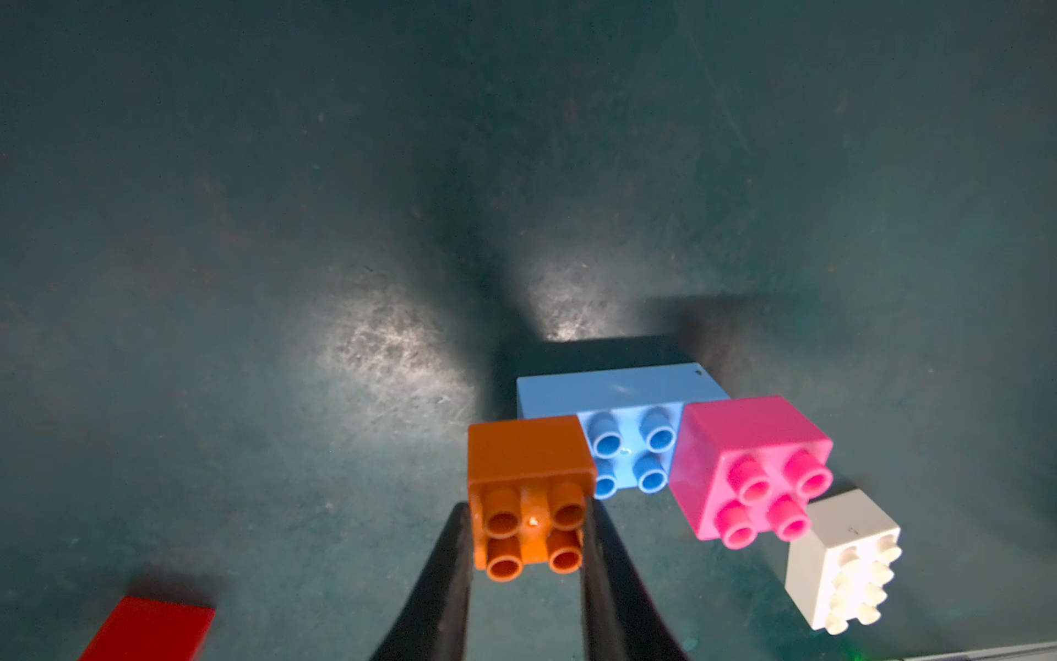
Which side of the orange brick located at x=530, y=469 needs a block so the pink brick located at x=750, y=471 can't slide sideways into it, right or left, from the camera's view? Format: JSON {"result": "right"}
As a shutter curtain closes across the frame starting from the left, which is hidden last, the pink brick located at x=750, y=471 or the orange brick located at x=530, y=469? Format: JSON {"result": "the pink brick"}
